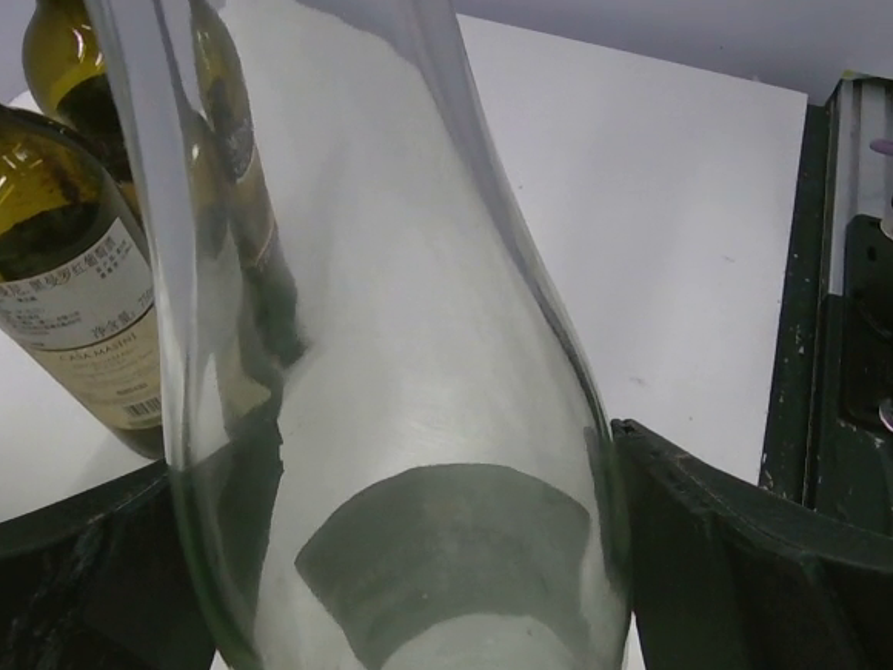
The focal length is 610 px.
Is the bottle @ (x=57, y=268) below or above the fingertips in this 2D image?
Above.
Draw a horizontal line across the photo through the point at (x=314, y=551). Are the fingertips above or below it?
Above.
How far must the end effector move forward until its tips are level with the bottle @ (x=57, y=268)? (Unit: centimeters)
About 9.4 centimetres.
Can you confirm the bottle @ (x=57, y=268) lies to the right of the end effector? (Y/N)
N.
